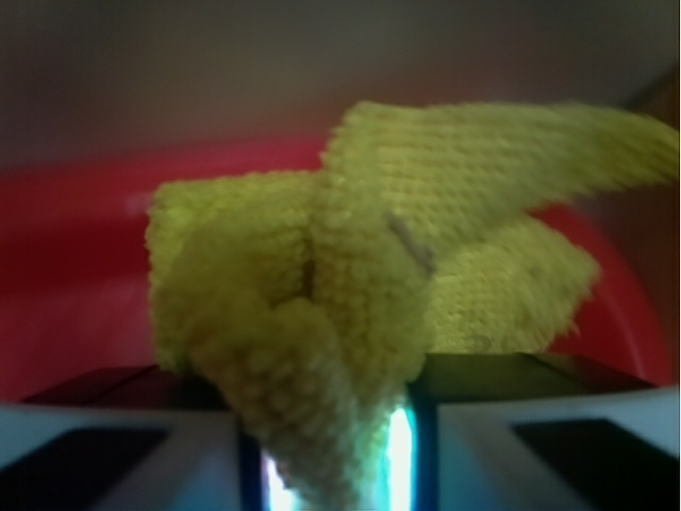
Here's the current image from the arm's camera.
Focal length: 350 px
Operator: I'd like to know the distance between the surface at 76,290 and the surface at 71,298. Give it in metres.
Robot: ~0.002 m.
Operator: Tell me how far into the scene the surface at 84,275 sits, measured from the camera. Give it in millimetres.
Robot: ~68 mm.
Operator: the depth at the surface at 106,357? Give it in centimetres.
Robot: ~6.8 cm.
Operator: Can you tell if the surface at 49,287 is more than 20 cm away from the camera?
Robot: No.
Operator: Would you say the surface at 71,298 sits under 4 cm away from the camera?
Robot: No.
